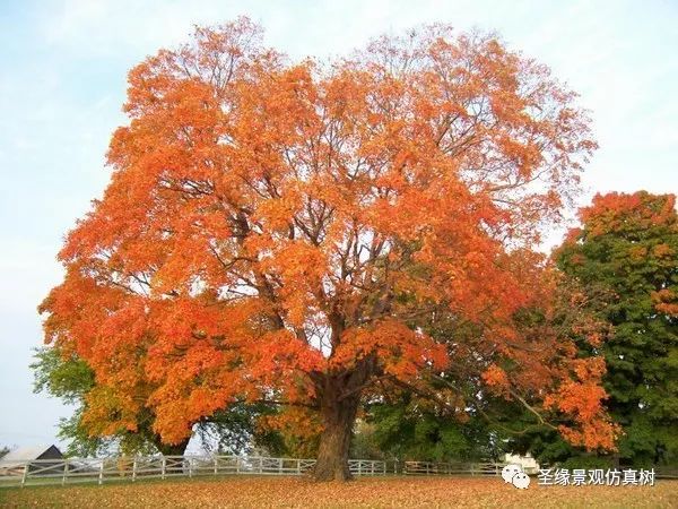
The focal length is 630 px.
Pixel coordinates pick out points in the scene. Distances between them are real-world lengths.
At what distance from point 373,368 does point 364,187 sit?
265 inches

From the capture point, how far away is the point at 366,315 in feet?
66.8

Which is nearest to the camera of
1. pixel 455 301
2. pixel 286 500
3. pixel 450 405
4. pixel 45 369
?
pixel 286 500

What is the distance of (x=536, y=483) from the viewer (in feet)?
78.4

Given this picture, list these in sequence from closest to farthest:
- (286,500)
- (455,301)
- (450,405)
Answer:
1. (286,500)
2. (455,301)
3. (450,405)

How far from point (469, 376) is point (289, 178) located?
11843 mm

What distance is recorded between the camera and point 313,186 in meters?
16.5

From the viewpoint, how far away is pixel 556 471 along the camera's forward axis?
29.1 m

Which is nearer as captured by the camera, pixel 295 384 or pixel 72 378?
pixel 295 384

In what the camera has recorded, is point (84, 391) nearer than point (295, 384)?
No

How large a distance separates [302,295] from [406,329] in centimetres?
360

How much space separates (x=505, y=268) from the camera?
20.2 meters

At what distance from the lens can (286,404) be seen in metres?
23.5

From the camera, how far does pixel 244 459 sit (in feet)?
107

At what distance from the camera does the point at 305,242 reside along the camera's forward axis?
55.5 ft

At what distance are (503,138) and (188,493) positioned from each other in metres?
13.6

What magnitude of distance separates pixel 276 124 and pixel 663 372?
22.3 metres

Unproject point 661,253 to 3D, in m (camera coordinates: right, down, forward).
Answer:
(15.02, -0.03, 29.52)

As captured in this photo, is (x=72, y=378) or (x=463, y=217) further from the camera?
(x=72, y=378)

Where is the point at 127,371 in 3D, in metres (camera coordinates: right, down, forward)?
(-7.11, 3.92, 21.27)

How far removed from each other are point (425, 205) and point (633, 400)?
1994 cm

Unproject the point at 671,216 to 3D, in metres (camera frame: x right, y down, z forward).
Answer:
(15.99, -1.82, 30.47)

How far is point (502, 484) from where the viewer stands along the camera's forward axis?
23.1 metres
